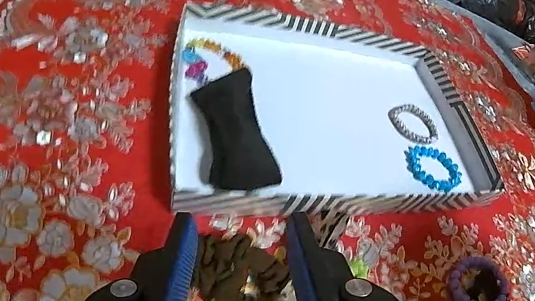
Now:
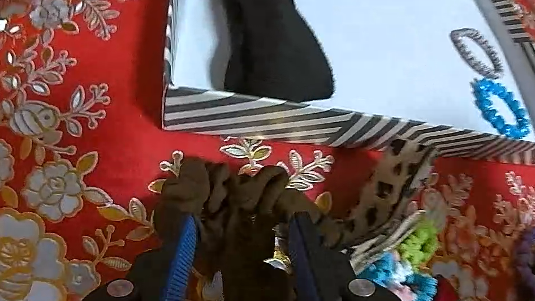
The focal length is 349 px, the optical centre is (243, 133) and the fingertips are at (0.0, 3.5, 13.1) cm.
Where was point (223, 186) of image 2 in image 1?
[211, 248]
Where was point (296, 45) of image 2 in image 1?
[254, 152]
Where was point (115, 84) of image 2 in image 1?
[137, 183]
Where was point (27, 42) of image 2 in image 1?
[70, 152]
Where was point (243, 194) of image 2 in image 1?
[224, 251]
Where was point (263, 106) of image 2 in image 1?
[235, 196]
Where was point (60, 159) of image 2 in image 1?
[105, 234]
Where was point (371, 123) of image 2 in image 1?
[304, 200]
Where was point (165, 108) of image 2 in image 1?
[173, 200]
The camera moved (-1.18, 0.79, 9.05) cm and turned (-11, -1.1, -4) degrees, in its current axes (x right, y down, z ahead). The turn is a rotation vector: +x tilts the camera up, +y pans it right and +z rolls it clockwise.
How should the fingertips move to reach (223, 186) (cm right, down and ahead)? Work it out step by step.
Same point in image 1: (211, 248)
Lens distortion: too large to triangulate
Estimated depth ≈ 14.0 cm
Right of the camera = (x - centre x) × depth / focal length = (223 - 243) × 14.0 / 349 = -0.8 cm
Down from the camera = (y - centre y) × depth / focal length = (186 - 133) × 14.0 / 349 = 2.1 cm
From the fingertips = (right, down, depth) - fingertips = (-0.8, 2.1, 14.0) - (0.0, 3.5, 13.1) = (-0.8, -1.4, 0.9) cm
Between the fingers? maybe
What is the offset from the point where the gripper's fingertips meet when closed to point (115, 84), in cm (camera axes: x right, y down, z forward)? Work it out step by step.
Same point in image 1: (137, 183)
Lens distortion: small
With the camera's turn undone = (137, 183) rotated by (11, 1.1, 4) degrees = (144, 108)
Disparity in x = 144 - 115 = 29 px
Pixels from centre = 144 - 243 = -99 px
Depth = (focal length × move right - pixels from centre × move ahead) / disparity = (349 × (-1.18) - (-99) × 9.05) / 29 = (-411.82 - (-895.95)) / 29 = 484.13 / 29 = 16.7 cm
Right of the camera ≈ -6.5 cm
Down from the camera ≈ -2.5 cm
From the fingertips = (right, down, depth) - fingertips = (-6.5, -2.5, 16.7) - (0.0, 3.5, 13.1) = (-6.5, -6.0, 3.6) cm
Between the fingers? no
